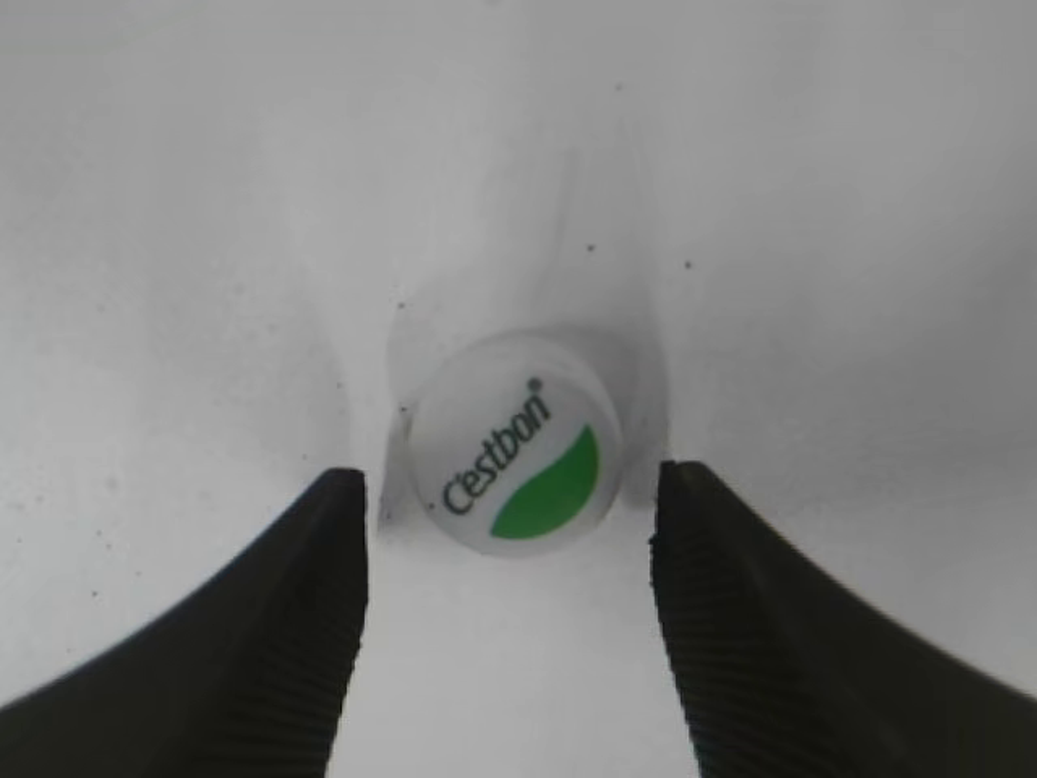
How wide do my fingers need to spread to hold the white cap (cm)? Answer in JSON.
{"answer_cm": 2.8}
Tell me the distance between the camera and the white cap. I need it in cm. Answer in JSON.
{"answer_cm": 10.4}
